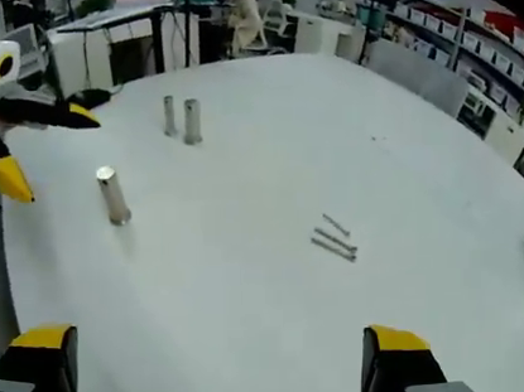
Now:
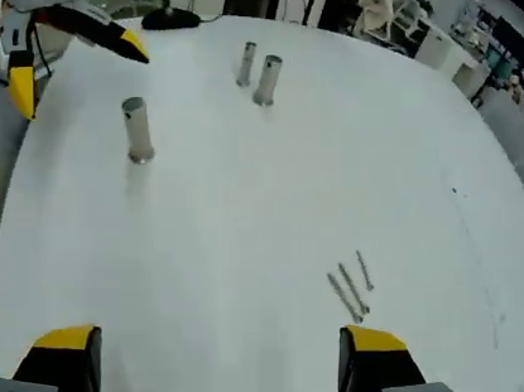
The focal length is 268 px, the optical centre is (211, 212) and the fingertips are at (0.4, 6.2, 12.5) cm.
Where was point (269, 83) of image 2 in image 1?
[194, 124]
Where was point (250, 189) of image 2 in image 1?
[219, 208]
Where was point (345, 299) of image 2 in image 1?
[331, 248]
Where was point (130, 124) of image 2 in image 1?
[107, 190]
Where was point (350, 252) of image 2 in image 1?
[319, 218]
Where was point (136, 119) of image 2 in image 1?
[112, 184]
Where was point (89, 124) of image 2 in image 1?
[61, 209]
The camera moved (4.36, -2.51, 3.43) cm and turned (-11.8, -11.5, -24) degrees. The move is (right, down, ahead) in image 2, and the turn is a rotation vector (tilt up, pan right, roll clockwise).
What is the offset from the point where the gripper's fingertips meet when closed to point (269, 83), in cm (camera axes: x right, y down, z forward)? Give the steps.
In image 1: (194, 124)
Lens distortion: too large to triangulate
Depth ~ 27.8 cm
Right of the camera ~ 6.7 cm
Down from the camera ~ -14.9 cm
From the fingertips = (right, down, depth) - fingertips = (6.7, -14.9, 27.8) - (0.4, 6.2, 12.5) = (6.3, -21.1, 15.3) cm
Between the fingers? no
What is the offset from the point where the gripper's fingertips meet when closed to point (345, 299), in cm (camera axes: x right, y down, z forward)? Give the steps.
In image 1: (331, 248)
Lens distortion: too large to triangulate
Depth ~ 19.8 cm
Right of the camera ~ 11.3 cm
Down from the camera ~ 7.3 cm
From the fingertips = (right, down, depth) - fingertips = (11.3, 7.3, 19.8) - (0.4, 6.2, 12.5) = (10.9, 1.1, 7.3) cm
Between the fingers? no
